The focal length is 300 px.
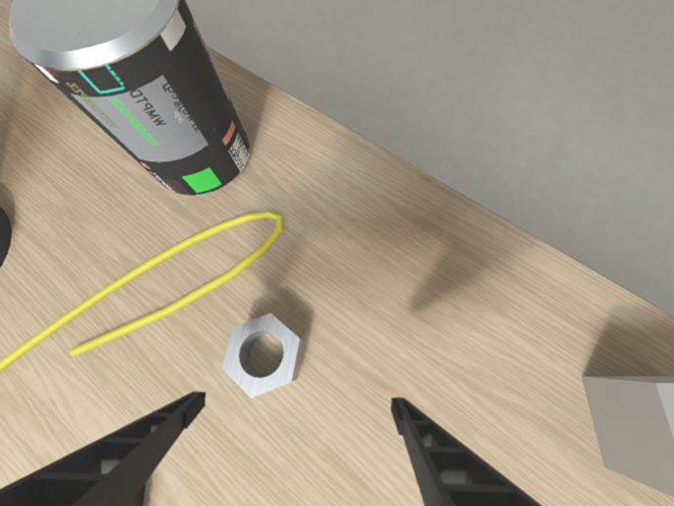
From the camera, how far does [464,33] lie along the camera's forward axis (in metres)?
1.484

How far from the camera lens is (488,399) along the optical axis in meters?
0.171

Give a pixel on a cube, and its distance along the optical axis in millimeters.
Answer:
[640, 428], 139 millimeters

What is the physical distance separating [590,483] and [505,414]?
0.049 metres

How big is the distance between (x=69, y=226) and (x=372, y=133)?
125.5 centimetres

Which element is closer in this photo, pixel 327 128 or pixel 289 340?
pixel 289 340

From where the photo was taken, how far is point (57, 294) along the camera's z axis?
0.200 meters

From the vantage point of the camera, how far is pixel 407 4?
5.136ft

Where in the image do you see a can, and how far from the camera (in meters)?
[137, 78], 0.130 meters

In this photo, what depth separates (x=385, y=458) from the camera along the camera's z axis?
16.4 centimetres

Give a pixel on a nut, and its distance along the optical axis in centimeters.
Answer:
(243, 349), 17.0 centimeters

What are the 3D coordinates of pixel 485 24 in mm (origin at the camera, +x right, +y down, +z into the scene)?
(739, -1134, 1498)

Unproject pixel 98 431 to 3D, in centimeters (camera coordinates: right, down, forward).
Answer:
(-13.8, 10.3, 17.2)

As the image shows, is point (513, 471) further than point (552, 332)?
No

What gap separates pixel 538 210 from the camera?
116.7 centimetres

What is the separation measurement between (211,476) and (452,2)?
2.096 metres

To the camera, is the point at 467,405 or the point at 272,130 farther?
the point at 272,130

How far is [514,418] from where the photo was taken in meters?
0.168

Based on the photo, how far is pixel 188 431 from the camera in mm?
171

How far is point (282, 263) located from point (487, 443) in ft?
0.514
